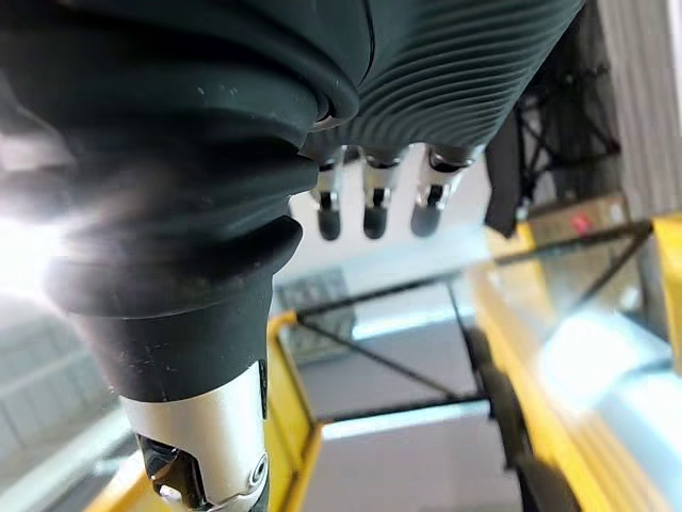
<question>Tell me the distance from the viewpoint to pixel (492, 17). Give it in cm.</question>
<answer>6.5 centimeters</answer>
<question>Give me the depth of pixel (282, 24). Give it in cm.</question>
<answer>4.9 centimeters</answer>
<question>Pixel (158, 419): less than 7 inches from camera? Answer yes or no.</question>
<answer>Yes</answer>
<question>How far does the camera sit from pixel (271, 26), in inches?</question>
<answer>1.8 inches</answer>
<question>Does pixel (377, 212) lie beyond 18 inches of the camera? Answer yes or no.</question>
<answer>No</answer>
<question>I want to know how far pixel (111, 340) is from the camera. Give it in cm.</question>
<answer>6.5 centimeters</answer>
